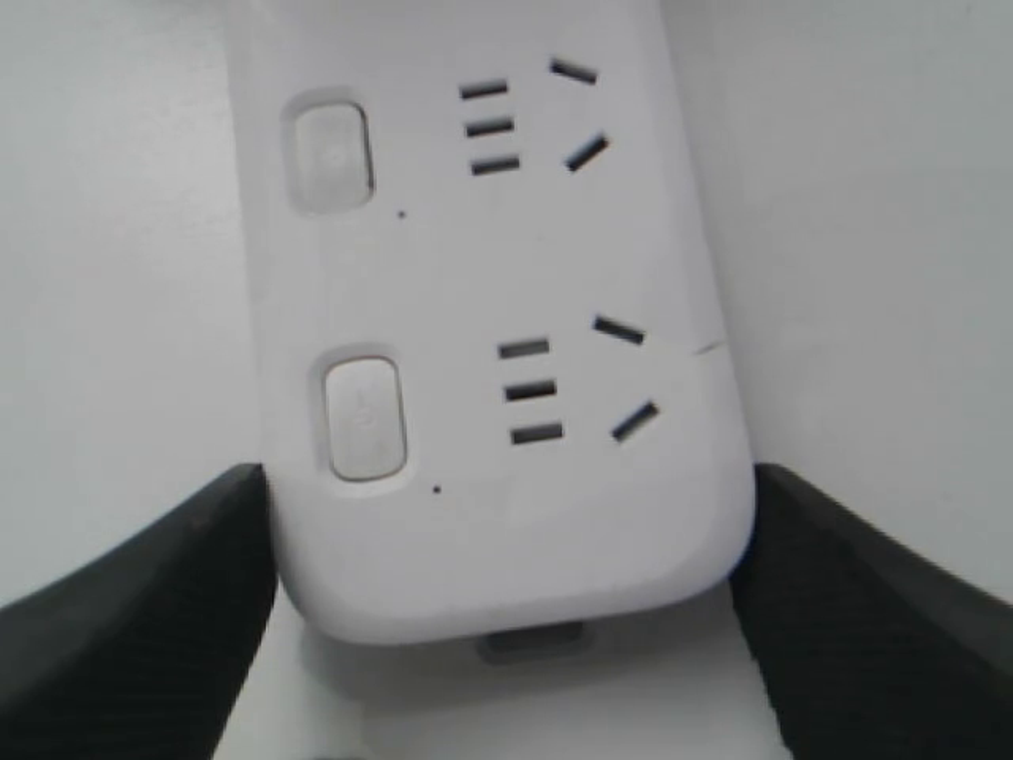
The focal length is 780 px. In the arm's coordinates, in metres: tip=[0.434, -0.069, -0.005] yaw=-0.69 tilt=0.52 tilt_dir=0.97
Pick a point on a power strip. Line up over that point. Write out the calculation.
Power strip: pixel (491, 521)
Where the gripper would land: (514, 552)
Error right in the picture ≈ -0.002 m
Error up in the picture ≈ 0.006 m
Picture right, in the arm's axes = (cos(yaw), sin(yaw)) = (cos(-0.69), sin(-0.69)) = (0.771, -0.637)
Picture up, in the arm's axes = (-sin(yaw), cos(yaw)) = (0.637, 0.771)
Move = error right * picture right + error up * picture up = -0.002 * (0.771, -0.637) + 0.006 * (0.637, 0.771) = (0.002, 0.006) m
Target = tip + move = (0.434, -0.069) + (0.002, 0.006) = (0.436, -0.063) m
Distance to move = sqrt(0.002^2 + 0.006^2) = 0.006 m
Lined up already (within 0.02 m)? 0.006 < 0.02, so yes
